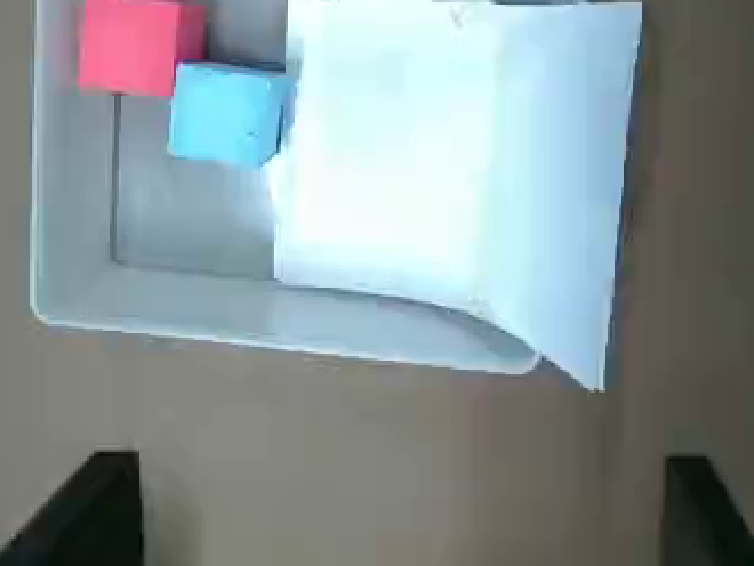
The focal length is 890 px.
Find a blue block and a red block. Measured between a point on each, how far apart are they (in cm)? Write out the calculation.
Blue block: pixel (225, 106), depth ~ 57.0 cm
Red block: pixel (133, 37), depth ~ 56.2 cm
Offset in the image plane ~ 7.1 cm
Depth offset = 57.0 - 56.2 = 0.8 cm
Total distance = sqrt(offset in the image plane**2 + depth offset**2) = sqrt(7.1**2 + 0.8**2) = 7.1 cm
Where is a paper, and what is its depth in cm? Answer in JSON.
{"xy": [458, 133], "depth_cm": 63.0}
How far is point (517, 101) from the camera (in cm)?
61.5
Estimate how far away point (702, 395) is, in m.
0.663
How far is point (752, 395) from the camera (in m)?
0.663
